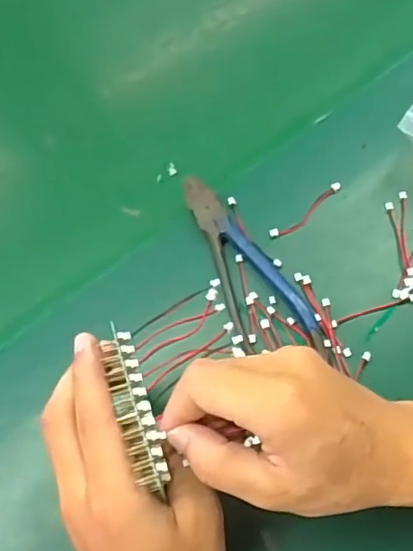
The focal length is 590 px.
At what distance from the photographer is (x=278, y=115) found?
44.4 cm

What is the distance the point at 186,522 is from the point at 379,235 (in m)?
0.219

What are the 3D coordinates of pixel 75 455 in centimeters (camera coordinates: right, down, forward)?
(-5.8, 8.2, 26.6)

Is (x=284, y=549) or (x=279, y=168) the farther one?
(x=279, y=168)

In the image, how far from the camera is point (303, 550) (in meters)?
0.310

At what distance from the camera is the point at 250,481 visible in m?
0.241

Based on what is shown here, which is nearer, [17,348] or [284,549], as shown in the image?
[284,549]

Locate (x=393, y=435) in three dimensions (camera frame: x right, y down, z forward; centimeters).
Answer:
(8.5, 7.1, 24.7)

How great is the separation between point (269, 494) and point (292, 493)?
10mm

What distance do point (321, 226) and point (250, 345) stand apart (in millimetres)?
92

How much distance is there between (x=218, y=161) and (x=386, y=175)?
0.113 meters

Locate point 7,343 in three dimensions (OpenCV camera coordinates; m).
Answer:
(-0.122, 0.046, 0.394)

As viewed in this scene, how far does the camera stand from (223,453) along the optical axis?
0.813 ft

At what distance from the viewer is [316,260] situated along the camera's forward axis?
376mm

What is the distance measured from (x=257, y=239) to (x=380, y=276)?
8.2cm

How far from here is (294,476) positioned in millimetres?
235

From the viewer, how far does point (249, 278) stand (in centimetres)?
37.6

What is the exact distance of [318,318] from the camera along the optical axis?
1.166 ft

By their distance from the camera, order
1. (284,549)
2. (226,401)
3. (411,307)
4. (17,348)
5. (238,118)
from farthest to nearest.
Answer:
(238,118), (17,348), (411,307), (284,549), (226,401)

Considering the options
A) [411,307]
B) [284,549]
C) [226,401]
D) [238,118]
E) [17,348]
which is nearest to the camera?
[226,401]

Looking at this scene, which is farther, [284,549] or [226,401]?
[284,549]

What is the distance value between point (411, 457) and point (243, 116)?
286 mm

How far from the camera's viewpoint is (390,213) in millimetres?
381
